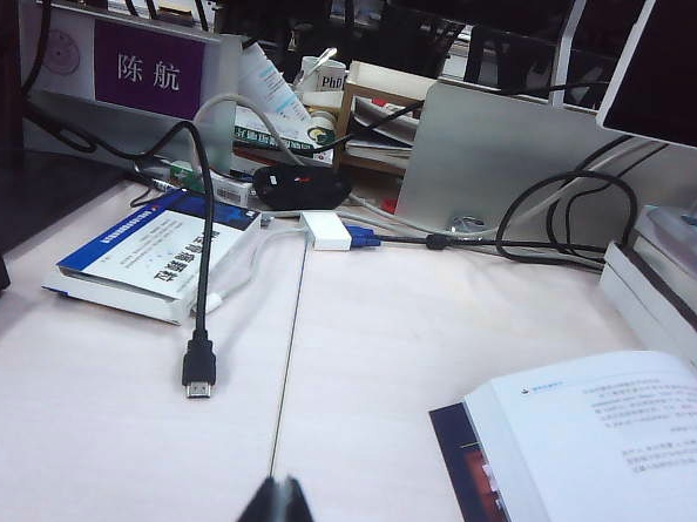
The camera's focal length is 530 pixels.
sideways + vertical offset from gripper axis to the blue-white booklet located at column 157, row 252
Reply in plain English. The gripper should go 134 millimetres to the left and 106 millimetres down.
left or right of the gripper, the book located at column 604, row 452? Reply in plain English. My answer: right.
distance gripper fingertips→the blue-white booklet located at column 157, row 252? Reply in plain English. Approximately 362 millimetres.
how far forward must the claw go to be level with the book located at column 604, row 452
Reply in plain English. Something like 144 millimetres.
